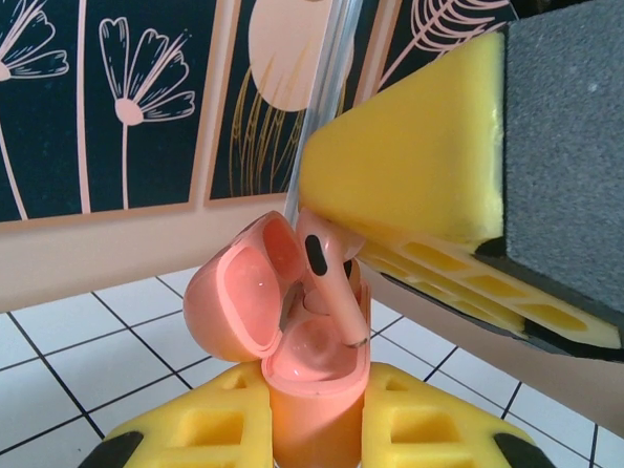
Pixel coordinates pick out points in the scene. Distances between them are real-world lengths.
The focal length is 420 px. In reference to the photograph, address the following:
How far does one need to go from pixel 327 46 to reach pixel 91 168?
48.6 cm

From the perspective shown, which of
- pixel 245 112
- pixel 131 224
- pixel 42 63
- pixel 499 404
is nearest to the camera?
pixel 42 63

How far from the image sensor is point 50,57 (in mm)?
438

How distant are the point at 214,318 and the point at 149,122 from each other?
0.551m

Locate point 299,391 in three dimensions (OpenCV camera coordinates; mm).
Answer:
(-2, 28, 74)

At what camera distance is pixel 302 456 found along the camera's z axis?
78 mm

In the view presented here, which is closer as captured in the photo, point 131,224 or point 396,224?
point 396,224

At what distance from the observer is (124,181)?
56.1cm

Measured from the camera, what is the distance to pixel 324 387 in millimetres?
75

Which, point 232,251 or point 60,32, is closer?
point 232,251

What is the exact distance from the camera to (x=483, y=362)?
0.640 m

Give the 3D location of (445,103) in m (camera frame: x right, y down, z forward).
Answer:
(0.020, -0.020, 0.064)

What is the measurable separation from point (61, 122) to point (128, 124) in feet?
0.272

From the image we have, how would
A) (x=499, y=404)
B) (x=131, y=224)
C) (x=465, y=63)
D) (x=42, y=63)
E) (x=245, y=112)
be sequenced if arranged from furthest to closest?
(x=245, y=112) → (x=131, y=224) → (x=499, y=404) → (x=42, y=63) → (x=465, y=63)

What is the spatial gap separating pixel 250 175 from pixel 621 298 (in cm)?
72.5

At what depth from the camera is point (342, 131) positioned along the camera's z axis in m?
0.077

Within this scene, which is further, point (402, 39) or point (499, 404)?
point (402, 39)

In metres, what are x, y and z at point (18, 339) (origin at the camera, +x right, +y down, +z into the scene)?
(-0.328, 0.118, 0.452)

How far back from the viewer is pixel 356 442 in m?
0.078

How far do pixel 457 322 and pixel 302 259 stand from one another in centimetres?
67.6

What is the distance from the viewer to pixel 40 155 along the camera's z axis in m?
0.467

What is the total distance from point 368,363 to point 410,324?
25.53 inches

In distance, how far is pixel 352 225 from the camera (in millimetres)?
76
